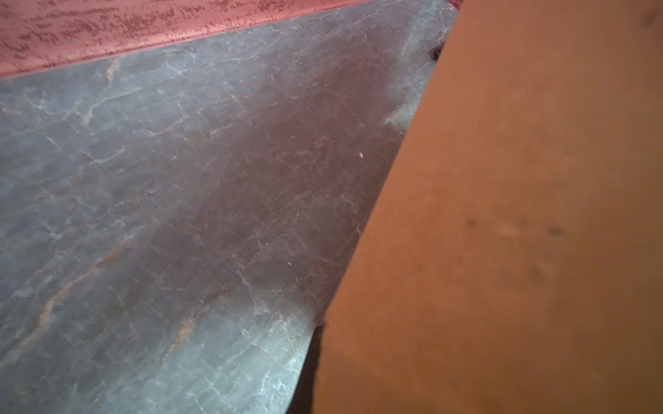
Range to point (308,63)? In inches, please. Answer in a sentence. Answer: From where the picture was taken, point (308,63) is about 15.0 inches away.
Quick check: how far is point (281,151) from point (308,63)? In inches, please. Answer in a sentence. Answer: The real-world distance between point (281,151) and point (308,63) is approximately 6.7 inches.
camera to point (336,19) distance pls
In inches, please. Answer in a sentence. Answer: Measured from the camera, point (336,19) is 17.3 inches away.
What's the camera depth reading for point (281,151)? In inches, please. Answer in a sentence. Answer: Relative to the camera, point (281,151) sits at a depth of 12.1 inches.
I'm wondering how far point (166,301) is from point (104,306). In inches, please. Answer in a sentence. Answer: A string stretched from point (104,306) to point (166,301) would measure 2.0 inches.
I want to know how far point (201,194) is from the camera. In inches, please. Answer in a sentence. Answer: The camera sees point (201,194) at a depth of 10.5 inches.
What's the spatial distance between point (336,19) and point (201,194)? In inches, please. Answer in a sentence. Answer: From point (336,19) to point (201,194) it is 15.6 inches.
